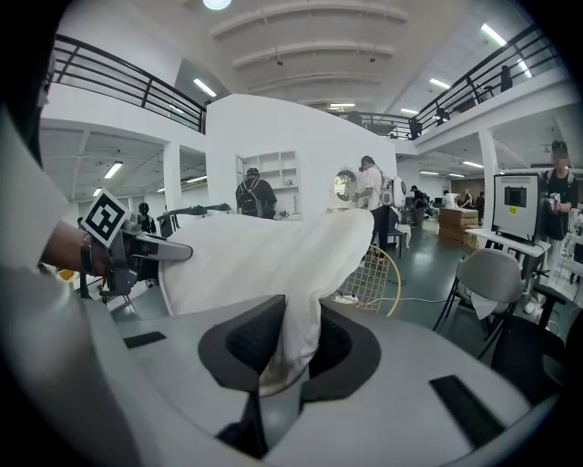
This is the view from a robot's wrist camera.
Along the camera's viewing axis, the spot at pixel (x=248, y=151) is 2.5 m out.
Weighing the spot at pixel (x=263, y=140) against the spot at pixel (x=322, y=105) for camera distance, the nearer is the spot at pixel (x=263, y=140).
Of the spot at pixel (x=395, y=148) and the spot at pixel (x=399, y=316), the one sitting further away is the spot at pixel (x=395, y=148).
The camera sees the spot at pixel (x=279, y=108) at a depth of 2.2 m.
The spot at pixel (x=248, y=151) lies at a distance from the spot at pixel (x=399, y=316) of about 3.3 m.
